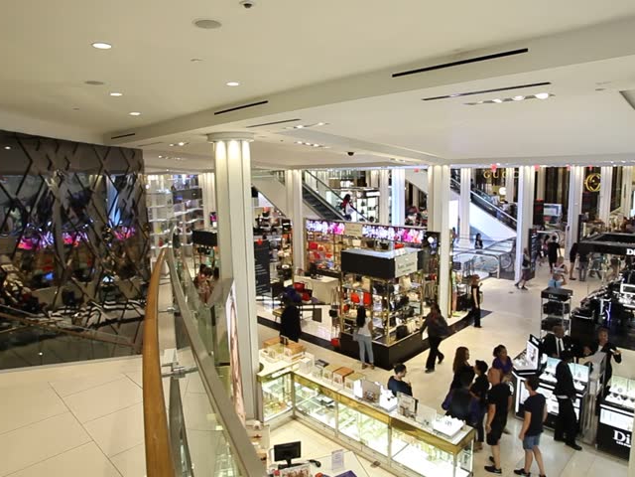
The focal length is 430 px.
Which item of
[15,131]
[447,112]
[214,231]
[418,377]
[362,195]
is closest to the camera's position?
[447,112]

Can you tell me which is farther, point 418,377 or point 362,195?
point 362,195

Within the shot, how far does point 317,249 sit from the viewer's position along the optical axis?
16.6 meters

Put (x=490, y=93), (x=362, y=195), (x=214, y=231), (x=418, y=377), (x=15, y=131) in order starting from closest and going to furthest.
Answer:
(x=490, y=93)
(x=15, y=131)
(x=418, y=377)
(x=214, y=231)
(x=362, y=195)

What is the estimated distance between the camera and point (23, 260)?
7061mm

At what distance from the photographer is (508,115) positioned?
612cm

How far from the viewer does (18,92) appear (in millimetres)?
4883

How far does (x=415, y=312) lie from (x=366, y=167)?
661 cm

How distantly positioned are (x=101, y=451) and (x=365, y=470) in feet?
13.4

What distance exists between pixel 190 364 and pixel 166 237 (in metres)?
14.8

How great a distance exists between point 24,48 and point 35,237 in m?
4.98

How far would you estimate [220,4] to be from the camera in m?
2.54

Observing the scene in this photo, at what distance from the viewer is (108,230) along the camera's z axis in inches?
357

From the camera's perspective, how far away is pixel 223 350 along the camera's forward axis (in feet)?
16.6

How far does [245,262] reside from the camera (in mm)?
6833

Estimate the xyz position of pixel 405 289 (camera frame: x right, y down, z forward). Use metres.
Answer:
(2.11, 1.23, 10.41)

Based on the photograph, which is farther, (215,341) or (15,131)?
(15,131)

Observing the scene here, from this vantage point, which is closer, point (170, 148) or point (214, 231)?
point (170, 148)

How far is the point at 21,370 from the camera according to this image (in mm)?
3909

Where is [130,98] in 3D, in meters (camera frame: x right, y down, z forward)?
(-2.25, -1.67, 5.22)

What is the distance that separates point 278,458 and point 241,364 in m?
2.26

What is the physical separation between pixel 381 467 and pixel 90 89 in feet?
19.5

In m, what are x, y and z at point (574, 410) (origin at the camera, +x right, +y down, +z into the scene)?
(3.96, 2.65, 6.66)
